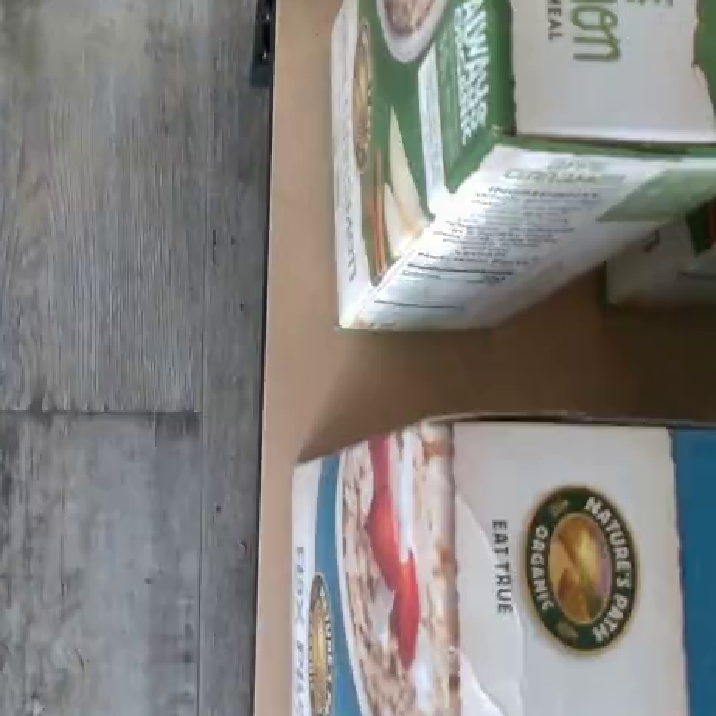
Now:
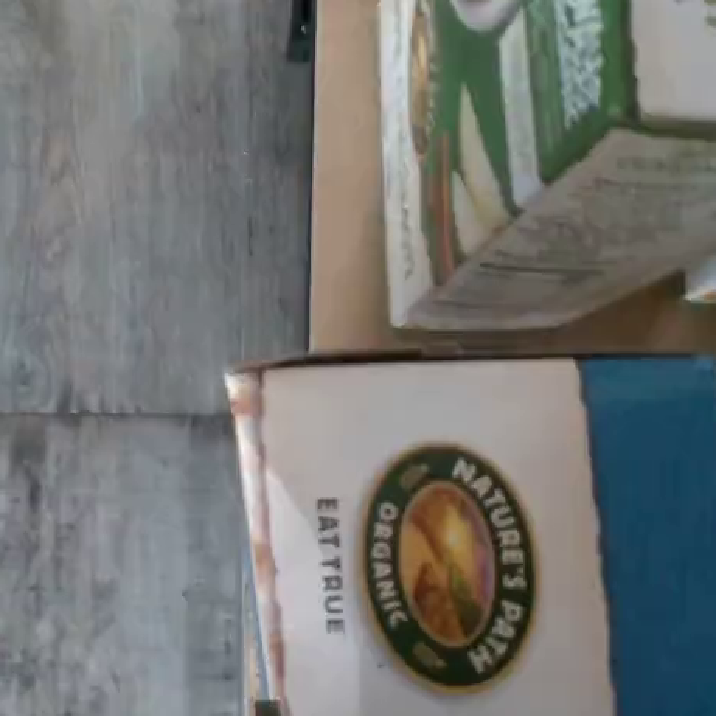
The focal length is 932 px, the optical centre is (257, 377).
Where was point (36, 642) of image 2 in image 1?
[6, 627]
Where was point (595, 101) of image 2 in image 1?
[482, 121]
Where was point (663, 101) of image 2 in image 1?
[534, 122]
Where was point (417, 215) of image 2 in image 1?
[358, 223]
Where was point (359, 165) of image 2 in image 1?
[312, 182]
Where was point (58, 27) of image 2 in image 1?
[35, 51]
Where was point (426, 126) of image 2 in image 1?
[365, 144]
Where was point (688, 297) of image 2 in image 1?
[610, 301]
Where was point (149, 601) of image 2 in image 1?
[115, 589]
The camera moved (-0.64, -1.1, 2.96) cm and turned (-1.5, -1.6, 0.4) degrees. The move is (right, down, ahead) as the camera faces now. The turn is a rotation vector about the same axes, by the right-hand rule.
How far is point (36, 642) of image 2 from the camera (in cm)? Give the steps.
Match in image 1: (6, 627)
Lens distortion: small
Corrected for the turn = (6, 627) rotated by (1.5, 1.6, -0.4) degrees = (37, 601)
Parallax in y = 601 − 642 = -41 px
Pixels from centre = 601 − 377 = 224 px
Depth = (focal length × move down − pixels from centre × move ahead) ÷ parallax = (932 × (-1.1) − 224 × 2.96) ÷ (-41) = (-1025.2 − 663.04) ÷ (-41) = -1688.24 ÷ (-41) = 41.2 cm
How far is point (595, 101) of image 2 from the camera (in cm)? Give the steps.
Match in image 1: (482, 121)
Lens distortion: small
Corrected for the turn = (482, 121) rotated by (1.5, 1.6, -0.4) degrees = (510, 91)
Parallax in x = 510 − 595 = -85 px
Pixels from centre = 510 − 257 = 253 px
Depth = (focal length × move right − pixels from centre × move ahead) ÷ parallax = (932 × (-0.64) − 253 × 2.96) ÷ (-85) = (-596.48 − 748.88) ÷ (-85) = -1345.36 ÷ (-85) = 15.8 cm
